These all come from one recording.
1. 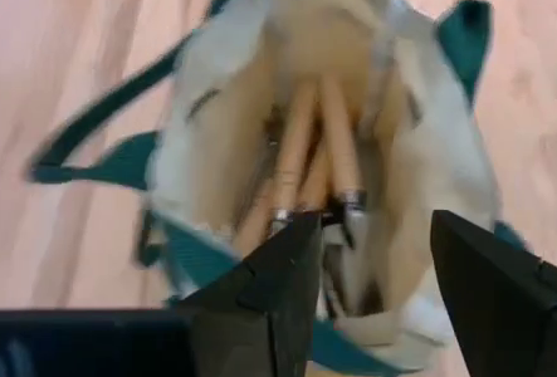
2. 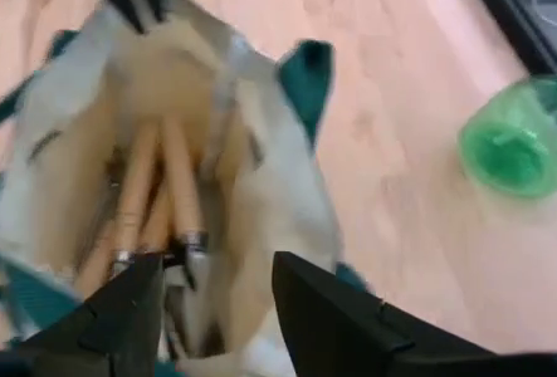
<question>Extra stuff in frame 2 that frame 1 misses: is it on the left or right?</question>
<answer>right</answer>
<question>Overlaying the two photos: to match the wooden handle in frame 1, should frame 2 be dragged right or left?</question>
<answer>right</answer>
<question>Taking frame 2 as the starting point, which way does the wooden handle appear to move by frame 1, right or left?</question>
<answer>right</answer>
